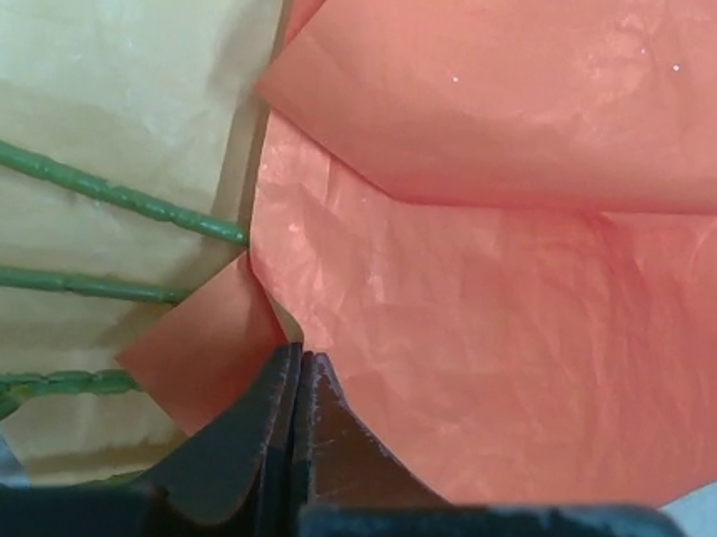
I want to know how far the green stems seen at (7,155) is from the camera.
137mm.
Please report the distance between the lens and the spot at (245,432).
94mm.
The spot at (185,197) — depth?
156mm.
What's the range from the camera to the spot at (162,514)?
38mm.
